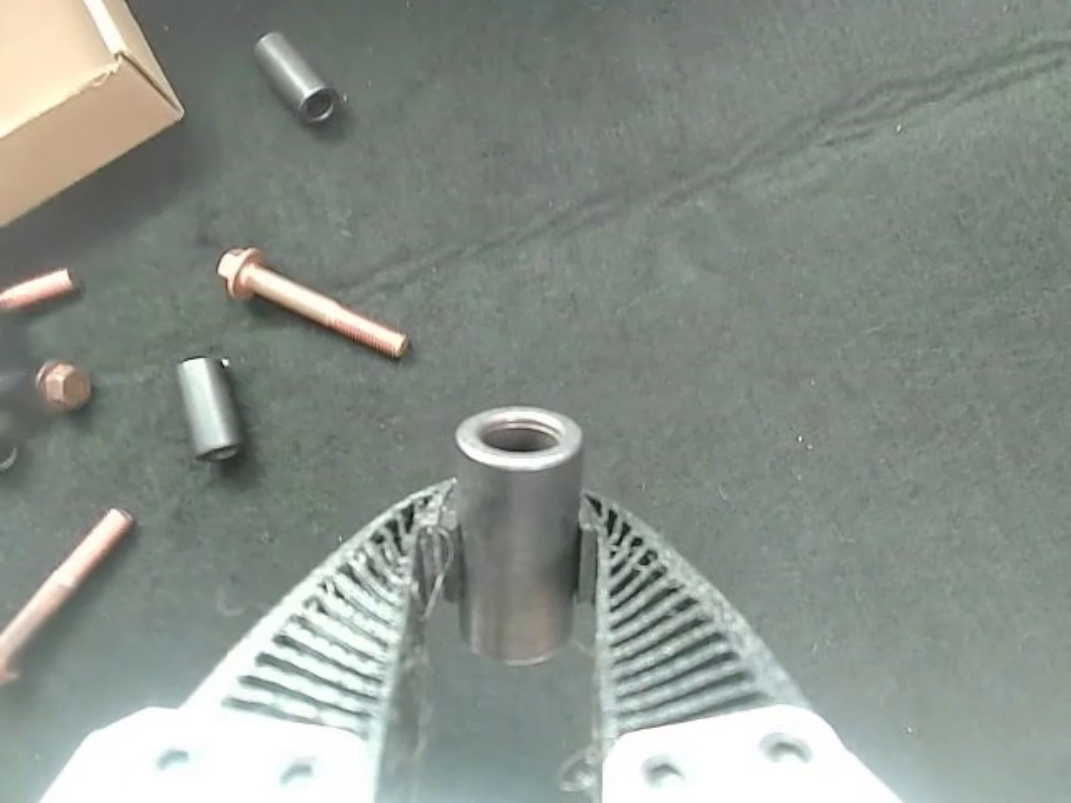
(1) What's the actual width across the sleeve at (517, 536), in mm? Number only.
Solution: 19
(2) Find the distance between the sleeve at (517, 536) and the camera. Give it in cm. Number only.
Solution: 11.6
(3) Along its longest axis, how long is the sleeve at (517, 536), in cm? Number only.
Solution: 4.2
